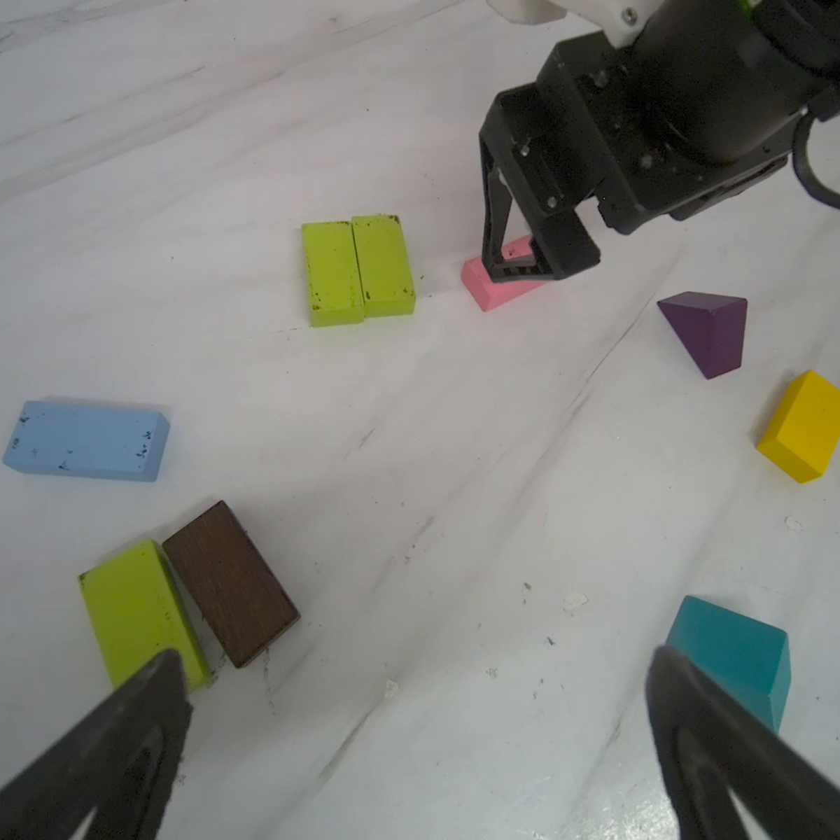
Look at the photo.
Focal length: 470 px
Q1. Looking at the picture, what's the actual width of the light blue block @ 96,442? No need to be exact.
A1. 3 centimetres.

Q2. How long is the brown block @ 246,605, as best you can tell? No need to be exact.
A2. 6 centimetres.

Q3. Of the two, the yellow block @ 810,418 and the light blue block @ 96,442, which one is farther back?
A3. The yellow block.

